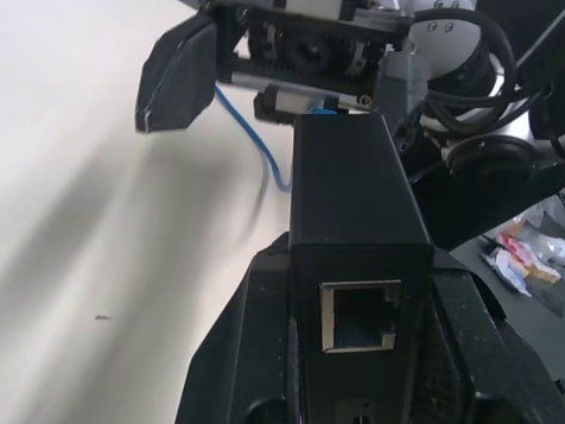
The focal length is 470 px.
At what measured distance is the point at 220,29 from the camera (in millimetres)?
176

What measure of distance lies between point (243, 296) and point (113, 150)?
25.2cm

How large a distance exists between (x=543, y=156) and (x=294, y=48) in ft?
0.787

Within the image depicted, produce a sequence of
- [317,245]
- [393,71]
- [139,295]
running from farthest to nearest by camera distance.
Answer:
1. [139,295]
2. [393,71]
3. [317,245]

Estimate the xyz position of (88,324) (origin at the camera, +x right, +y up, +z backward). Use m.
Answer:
(-0.082, -0.048, -0.201)

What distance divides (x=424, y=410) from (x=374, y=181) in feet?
0.126

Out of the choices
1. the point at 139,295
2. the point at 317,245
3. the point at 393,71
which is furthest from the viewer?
the point at 139,295

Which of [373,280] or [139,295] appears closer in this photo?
[373,280]

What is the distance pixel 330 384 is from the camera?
7.9 cm

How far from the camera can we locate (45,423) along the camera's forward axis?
0.164 metres

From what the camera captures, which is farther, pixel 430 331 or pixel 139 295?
pixel 139 295

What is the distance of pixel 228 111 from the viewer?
42.4 cm

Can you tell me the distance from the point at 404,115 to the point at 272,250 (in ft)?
0.287

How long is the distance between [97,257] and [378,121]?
0.172m

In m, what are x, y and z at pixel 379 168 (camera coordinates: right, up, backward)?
(0.018, 0.008, -0.086)

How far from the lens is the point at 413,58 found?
0.566 feet

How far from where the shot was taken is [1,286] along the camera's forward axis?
19.4cm

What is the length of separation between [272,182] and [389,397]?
296 mm

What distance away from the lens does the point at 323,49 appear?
18.2cm

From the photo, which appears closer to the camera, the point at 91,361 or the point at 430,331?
the point at 430,331

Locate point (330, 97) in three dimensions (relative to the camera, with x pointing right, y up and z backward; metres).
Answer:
(0.020, 0.047, -0.191)

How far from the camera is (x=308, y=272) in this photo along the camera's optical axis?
70mm

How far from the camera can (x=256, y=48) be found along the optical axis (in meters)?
0.187
